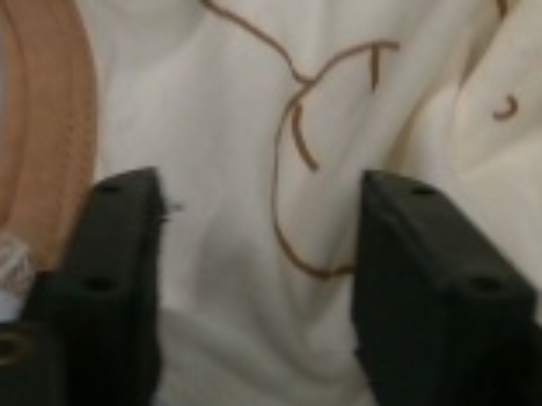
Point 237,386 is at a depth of 9.6 centimeters.
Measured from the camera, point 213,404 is 9.5 centimeters away.
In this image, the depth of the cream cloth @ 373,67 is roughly 11.7 centimeters.
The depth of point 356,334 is 9.7 centimeters.
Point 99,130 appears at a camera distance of 11.3 centimeters.
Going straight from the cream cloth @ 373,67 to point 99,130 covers 4.3 centimeters.
